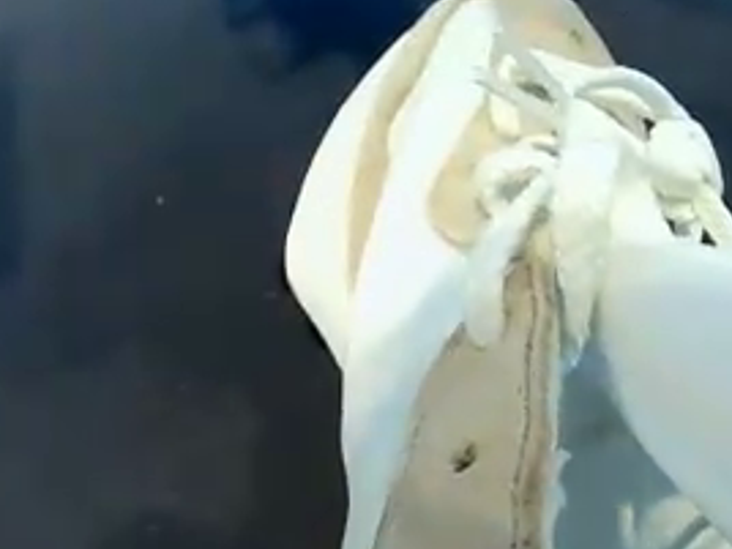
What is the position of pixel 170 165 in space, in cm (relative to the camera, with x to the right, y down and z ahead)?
(-11.4, -6.8, 32.5)

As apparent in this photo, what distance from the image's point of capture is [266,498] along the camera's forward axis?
9.06 inches

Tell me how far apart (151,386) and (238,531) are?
85mm

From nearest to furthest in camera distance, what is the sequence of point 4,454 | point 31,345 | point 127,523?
point 127,523
point 4,454
point 31,345

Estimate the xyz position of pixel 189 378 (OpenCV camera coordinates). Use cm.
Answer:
(-8.4, 4.8, 26.3)

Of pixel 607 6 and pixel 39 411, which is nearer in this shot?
pixel 39 411

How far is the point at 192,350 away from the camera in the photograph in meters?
0.268

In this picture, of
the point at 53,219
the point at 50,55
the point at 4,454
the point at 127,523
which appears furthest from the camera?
the point at 50,55

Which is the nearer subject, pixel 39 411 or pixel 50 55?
pixel 39 411

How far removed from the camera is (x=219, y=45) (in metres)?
0.366

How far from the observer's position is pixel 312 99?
0.321 meters

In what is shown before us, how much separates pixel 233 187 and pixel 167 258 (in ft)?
0.170

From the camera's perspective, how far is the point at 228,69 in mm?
351

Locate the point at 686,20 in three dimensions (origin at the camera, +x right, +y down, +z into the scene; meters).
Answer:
(0.196, -0.167, 0.296)

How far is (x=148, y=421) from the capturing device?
0.258 metres

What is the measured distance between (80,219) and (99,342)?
90 millimetres

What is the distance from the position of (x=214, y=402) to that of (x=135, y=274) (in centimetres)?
9.3

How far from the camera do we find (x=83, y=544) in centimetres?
23.8

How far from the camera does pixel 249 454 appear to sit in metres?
0.240

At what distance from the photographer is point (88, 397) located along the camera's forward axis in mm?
272

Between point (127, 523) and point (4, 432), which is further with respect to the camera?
point (4, 432)

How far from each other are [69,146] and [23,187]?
45 millimetres

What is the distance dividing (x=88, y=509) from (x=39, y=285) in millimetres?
145
